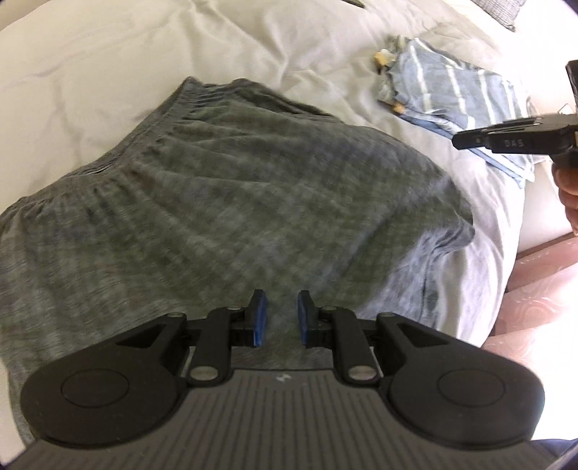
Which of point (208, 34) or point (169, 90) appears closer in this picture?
point (169, 90)

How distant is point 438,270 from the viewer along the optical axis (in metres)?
0.220

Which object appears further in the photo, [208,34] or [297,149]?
[208,34]

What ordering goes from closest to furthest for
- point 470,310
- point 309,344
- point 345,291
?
point 309,344, point 345,291, point 470,310

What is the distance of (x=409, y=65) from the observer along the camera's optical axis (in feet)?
1.120

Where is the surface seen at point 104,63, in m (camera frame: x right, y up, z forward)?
(-0.268, 0.251, 0.275)

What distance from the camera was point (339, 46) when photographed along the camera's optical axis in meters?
0.359

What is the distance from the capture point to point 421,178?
24.4 cm

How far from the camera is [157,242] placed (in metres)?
0.188

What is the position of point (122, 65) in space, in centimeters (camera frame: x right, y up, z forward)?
(-23.2, 24.0, 27.9)

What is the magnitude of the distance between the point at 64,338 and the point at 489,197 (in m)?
0.504

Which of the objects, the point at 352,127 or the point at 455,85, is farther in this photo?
the point at 455,85

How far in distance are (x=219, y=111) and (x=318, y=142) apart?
110 millimetres

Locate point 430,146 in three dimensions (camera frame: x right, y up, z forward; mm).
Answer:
(202, 117, 317)

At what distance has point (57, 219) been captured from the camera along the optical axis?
17.4 centimetres

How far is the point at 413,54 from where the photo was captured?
35.1cm

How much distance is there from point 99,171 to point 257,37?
12.22 inches

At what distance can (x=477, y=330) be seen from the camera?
21.8 centimetres

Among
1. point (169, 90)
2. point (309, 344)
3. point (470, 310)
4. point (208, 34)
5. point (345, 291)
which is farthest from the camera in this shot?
point (208, 34)

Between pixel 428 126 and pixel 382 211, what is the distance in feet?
0.746

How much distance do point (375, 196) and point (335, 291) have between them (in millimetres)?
92

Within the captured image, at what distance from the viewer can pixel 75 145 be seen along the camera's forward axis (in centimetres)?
22.8

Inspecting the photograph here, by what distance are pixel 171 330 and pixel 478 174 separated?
423 millimetres
